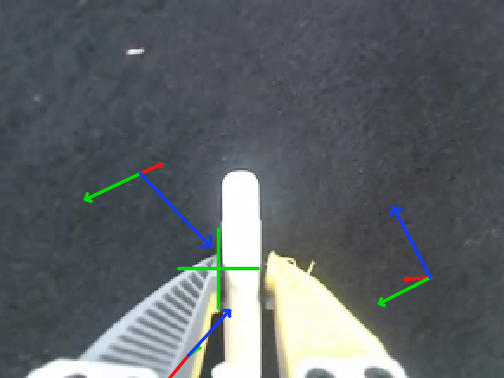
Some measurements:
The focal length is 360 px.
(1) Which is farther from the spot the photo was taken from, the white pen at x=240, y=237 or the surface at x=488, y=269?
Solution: the surface at x=488, y=269
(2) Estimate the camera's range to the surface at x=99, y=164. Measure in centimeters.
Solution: 13.0 cm
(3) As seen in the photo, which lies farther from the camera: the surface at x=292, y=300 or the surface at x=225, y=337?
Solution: the surface at x=225, y=337
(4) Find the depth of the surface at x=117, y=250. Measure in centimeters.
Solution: 13.8 cm
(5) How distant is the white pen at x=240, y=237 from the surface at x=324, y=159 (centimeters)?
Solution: 4.4 cm
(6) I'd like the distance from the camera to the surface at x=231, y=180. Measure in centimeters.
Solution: 13.5 cm
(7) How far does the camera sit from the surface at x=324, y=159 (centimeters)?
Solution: 13.8 cm
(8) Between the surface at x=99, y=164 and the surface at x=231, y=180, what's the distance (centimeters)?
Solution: 4.8 cm
